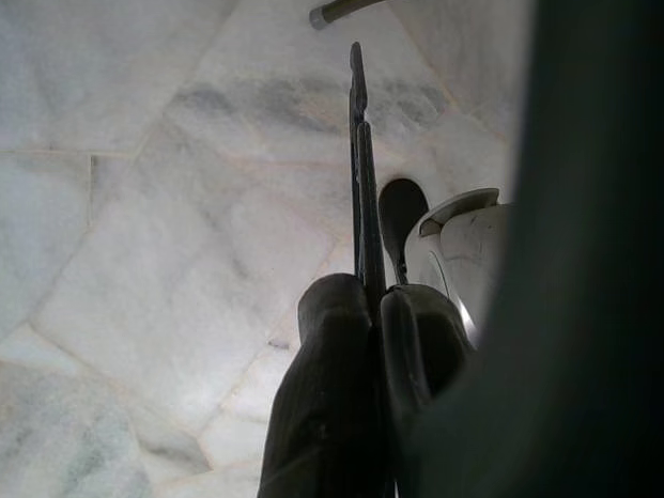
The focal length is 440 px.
Let me know the depth of the floor at [130, 208].
From the lens, the floor at [130, 208] is about 0.640 m away.
which of pixel [85, 481] and pixel [513, 376] does the camera see from farther away
Between pixel [85, 481] and pixel [513, 376], the greater distance from the camera belongs to pixel [85, 481].
Which object, pixel [591, 152] or pixel [169, 370], has more distance to the camera?
Out of pixel [591, 152] and pixel [169, 370], the one further from the camera is pixel [169, 370].
How far from the camera would you say pixel [94, 296] is?
From where the picture was taken, pixel [94, 296] is about 0.661 m away.
Tell me the distance from the viewpoint to pixel [261, 150].
The z-distance from the camera to pixel [261, 150] is 0.616 m.
